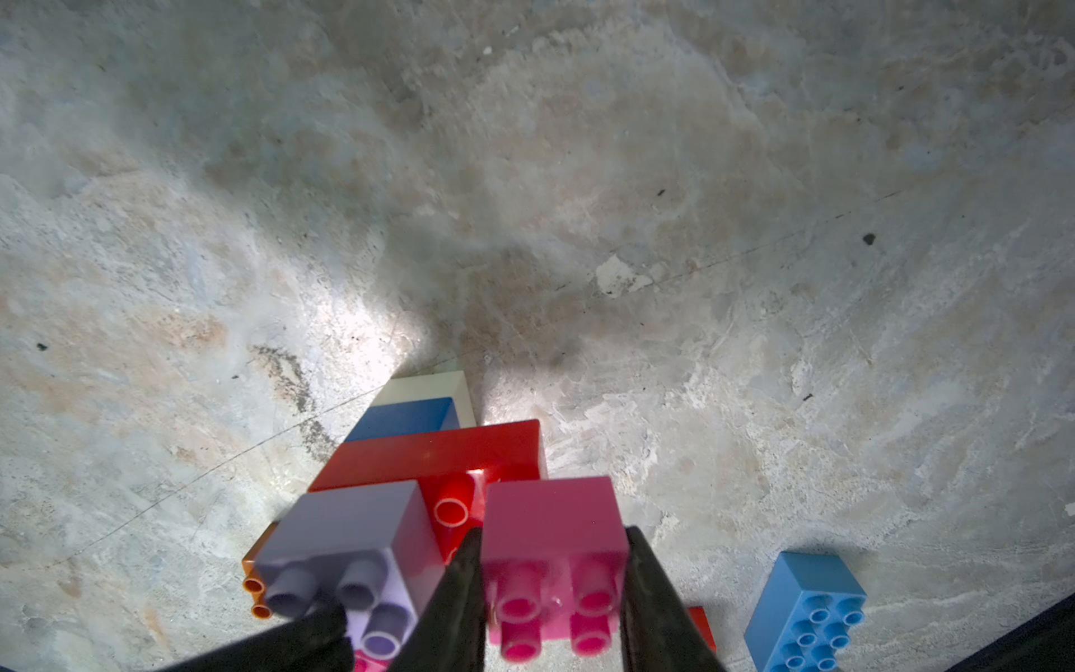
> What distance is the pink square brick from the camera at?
Roughly 78 mm from the viewpoint.
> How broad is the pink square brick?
Probably around 29 mm.
